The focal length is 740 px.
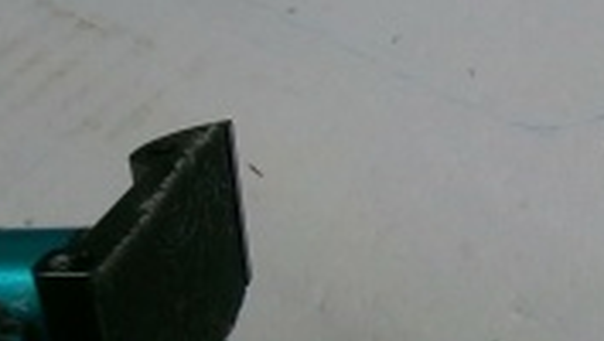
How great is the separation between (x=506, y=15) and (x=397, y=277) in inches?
4.31

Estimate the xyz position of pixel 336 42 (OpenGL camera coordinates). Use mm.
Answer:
(12, 41, -243)

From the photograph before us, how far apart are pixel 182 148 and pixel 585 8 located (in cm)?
18.5

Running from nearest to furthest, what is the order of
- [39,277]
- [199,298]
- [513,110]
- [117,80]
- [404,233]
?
[39,277] → [199,298] → [404,233] → [513,110] → [117,80]

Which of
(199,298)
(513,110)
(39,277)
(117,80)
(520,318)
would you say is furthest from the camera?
(117,80)

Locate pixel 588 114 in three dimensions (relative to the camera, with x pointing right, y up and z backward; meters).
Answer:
(0.085, 0.017, -0.210)

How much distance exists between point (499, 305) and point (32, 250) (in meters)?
0.116

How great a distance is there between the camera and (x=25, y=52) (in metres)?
0.255

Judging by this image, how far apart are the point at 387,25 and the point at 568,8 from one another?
0.062 m

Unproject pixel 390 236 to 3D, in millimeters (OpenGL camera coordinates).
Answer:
(23, -17, -191)

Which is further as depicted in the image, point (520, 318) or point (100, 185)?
point (100, 185)

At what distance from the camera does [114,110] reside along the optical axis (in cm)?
23.4

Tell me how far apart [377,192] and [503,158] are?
0.122ft

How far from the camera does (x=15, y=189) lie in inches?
8.55

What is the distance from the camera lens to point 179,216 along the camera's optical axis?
0.312ft

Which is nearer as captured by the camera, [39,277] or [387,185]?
[39,277]

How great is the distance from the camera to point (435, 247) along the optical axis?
7.36 inches

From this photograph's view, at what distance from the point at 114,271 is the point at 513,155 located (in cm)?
14.8

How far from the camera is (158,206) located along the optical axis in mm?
90

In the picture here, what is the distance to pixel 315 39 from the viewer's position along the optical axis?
0.245 meters

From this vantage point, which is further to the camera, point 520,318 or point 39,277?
point 520,318

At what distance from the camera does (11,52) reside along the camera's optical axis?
0.839 feet

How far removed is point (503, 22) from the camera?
24.2 centimetres
